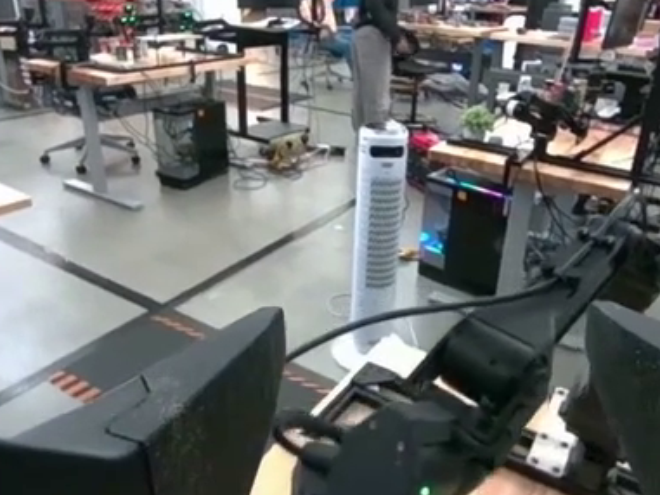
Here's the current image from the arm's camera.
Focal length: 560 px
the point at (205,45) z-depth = 456.6 cm.
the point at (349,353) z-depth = 232.7 cm.
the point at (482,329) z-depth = 40.0 cm.
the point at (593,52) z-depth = 389.1 cm.
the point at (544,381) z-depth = 38.4 cm.
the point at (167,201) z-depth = 400.5 cm.
